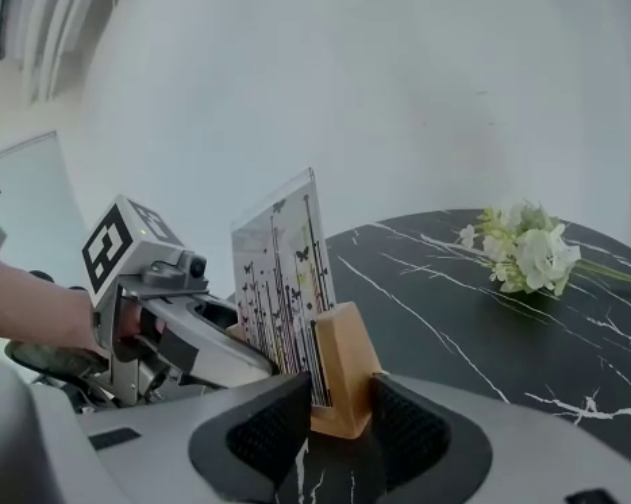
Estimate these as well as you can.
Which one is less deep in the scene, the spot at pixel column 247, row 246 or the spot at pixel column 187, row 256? The spot at pixel column 247, row 246
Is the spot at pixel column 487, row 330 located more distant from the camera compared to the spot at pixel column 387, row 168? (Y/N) N
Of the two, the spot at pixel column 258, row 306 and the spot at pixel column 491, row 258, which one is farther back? The spot at pixel column 491, row 258
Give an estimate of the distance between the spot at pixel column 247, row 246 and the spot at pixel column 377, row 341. 6.1 in
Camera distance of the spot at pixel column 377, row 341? 7.5 in
